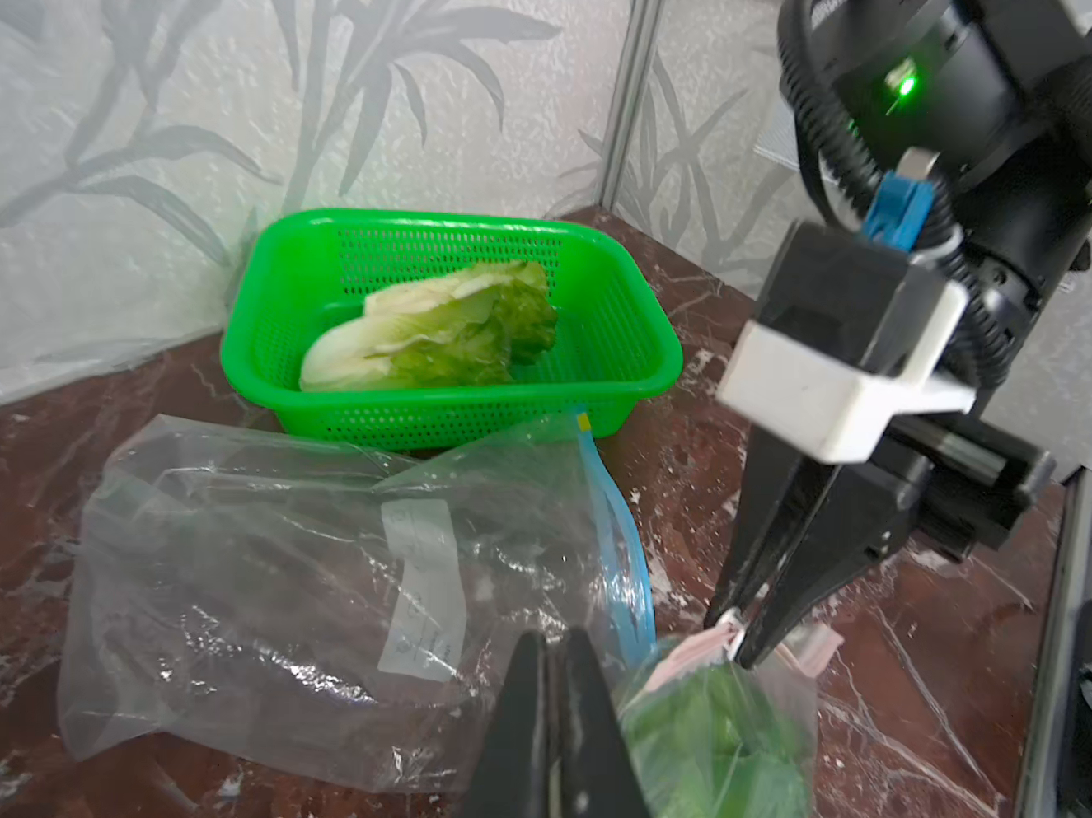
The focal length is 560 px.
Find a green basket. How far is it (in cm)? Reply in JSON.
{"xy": [329, 255], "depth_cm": 58.0}
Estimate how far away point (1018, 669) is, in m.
0.44
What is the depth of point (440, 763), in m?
0.31
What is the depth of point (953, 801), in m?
0.36
